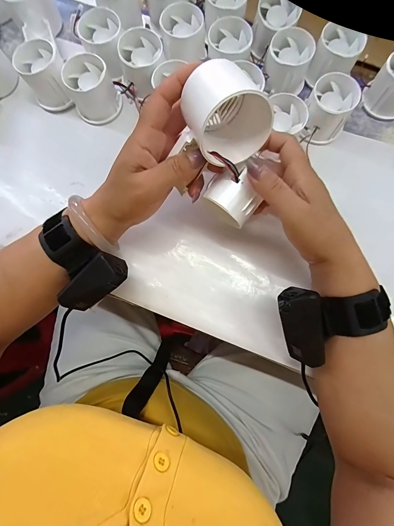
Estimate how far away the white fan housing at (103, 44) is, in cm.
33.6
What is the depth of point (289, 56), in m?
0.304
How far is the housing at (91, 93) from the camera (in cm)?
32.8
